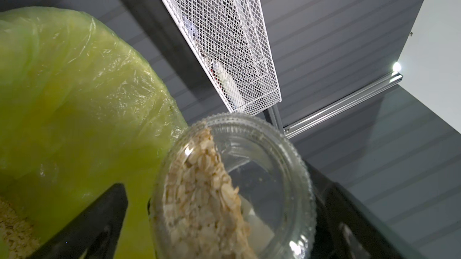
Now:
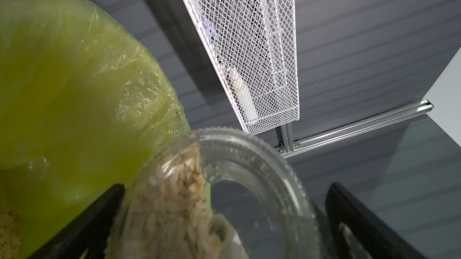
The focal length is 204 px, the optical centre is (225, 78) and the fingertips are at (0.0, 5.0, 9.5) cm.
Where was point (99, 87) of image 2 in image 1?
[99, 89]
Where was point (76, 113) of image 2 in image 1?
[81, 114]
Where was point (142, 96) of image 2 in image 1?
[138, 94]
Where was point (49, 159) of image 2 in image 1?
[58, 163]
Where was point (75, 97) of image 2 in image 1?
[80, 100]
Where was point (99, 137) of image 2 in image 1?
[103, 135]
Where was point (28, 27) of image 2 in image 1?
[47, 36]
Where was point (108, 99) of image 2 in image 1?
[108, 99]
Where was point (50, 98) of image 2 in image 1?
[58, 103]
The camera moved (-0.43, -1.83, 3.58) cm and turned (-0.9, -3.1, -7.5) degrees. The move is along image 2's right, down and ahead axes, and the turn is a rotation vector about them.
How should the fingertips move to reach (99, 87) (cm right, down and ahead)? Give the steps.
In image 1: (99, 89)
Lens distortion: small
With the camera's turn undone = (99, 89) rotated by (0.9, 3.1, 7.5) degrees = (114, 70)
Disparity in y = 70 − 87 = -17 px
Pixels from centre = 70 − 78 = -8 px
Depth = (focal length × move down − pixels from centre × move ahead) ÷ disparity = (204 × (-1.83) − (-8) × 3.58) ÷ (-17) = (-373.32 − (-28.64)) ÷ (-17) = -344.68 ÷ (-17) = 20.3 cm
Right of the camera = (x − centre x) × depth ÷ focal length = (99 − 225) × 20.3 ÷ 204 = -12.5 cm
Down from the camera = (y − centre y) × depth ÷ focal length = (87 − 78) × 20.3 ÷ 204 = 0.9 cm
Offset = (right, down, depth) − fingertips = (-12.5, 0.9, 20.3) − (0.0, 5.0, 9.5) = (-12.5, -4.1, 10.8) cm
Between the fingers? no
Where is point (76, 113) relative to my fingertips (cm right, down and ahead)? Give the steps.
In image 1: (81, 114)
Lens distortion: small
With the camera's turn undone = (81, 114) rotated by (0.9, 3.1, 7.5) degrees = (94, 92)
Disparity in y = 92 − 113 = -21 px
Pixels from centre = 92 − 78 = 14 px
Depth = (focal length × move down − pixels from centre × move ahead) ÷ disparity = (204 × (-1.83) − 14 × 3.58) ÷ (-21) = (-373.32 − 50.12) ÷ (-21) = -423.44 ÷ (-21) = 20.2 cm
Right of the camera ≈ -14.8 cm
Down from the camera ≈ 3.2 cm
Offset = (right, down, depth) − fingertips = (-14.8, 3.2, 20.2) − (0.0, 5.0, 9.5) = (-14.8, -1.8, 10.7) cm
Between the fingers? no
